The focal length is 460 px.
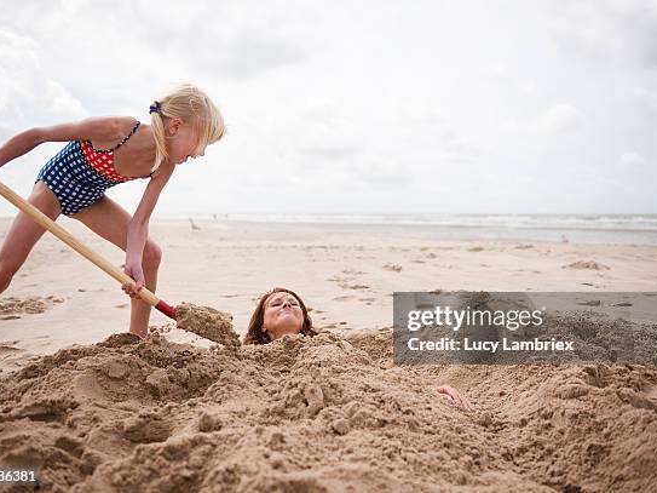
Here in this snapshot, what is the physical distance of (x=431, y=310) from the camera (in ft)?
13.3

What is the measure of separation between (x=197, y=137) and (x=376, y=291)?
3.26m

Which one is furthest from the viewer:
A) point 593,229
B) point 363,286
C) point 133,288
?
point 593,229

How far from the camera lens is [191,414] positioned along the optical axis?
5.69 ft

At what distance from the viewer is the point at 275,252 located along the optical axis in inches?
368

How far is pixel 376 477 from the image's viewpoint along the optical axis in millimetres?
1332

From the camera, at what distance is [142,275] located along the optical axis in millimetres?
2504

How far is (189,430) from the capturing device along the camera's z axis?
5.16ft

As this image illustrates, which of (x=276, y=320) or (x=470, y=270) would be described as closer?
(x=276, y=320)

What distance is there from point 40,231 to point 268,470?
194 centimetres

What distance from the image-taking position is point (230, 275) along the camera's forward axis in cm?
630

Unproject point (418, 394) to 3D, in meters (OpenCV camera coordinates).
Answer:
(0.40, 0.66, 2.06)

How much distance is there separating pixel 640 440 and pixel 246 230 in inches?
695

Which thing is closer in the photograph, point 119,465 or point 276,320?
point 119,465

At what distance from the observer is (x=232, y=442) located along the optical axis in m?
1.45

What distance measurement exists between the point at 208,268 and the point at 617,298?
5.21 m

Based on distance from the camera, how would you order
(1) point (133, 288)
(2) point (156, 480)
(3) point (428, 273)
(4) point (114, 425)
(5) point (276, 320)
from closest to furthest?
(2) point (156, 480)
(4) point (114, 425)
(1) point (133, 288)
(5) point (276, 320)
(3) point (428, 273)

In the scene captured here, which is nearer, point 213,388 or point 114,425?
point 114,425

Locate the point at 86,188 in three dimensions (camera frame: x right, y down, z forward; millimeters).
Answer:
(-1373, -329, 2623)

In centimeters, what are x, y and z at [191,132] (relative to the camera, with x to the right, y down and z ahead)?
(-74, -61, 249)

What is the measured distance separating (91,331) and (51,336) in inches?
10.7

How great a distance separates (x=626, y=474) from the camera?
155 centimetres

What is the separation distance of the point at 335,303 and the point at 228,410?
3.04 m
